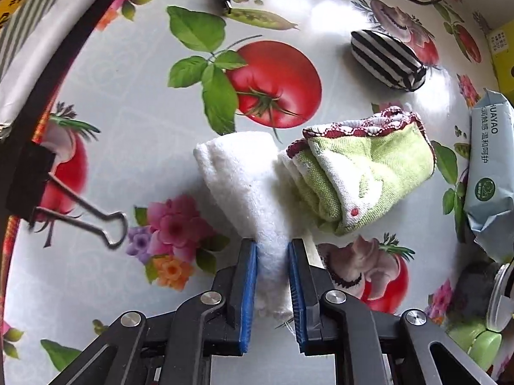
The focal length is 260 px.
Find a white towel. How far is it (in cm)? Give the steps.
Position in the image: (246, 178)
Edges: (238, 233), (302, 207)
Apparent size = √((302 - 238)² + (233 - 207)²) = 69 px
Physical size ≈ 3.4 cm
Distance = focal length × physical size / apparent size = 260 × 3.4 / 69 = 12.8 cm
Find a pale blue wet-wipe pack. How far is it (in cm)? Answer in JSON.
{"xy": [495, 193], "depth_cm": 17.9}
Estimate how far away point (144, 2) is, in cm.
14.1
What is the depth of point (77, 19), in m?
0.145
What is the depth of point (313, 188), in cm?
11.7
